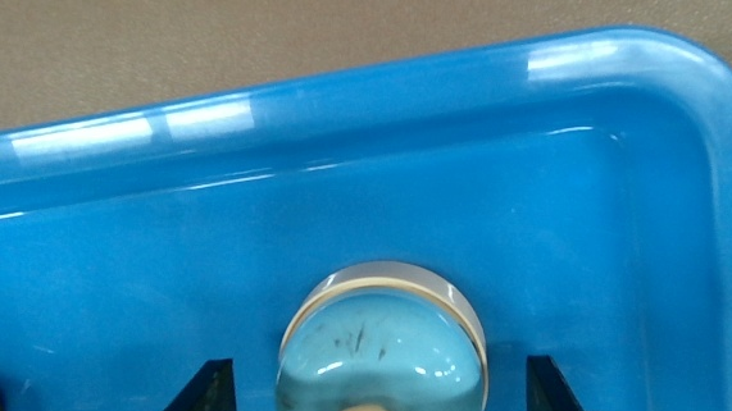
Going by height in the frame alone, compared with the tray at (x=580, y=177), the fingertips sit lower.
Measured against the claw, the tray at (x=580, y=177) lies right.
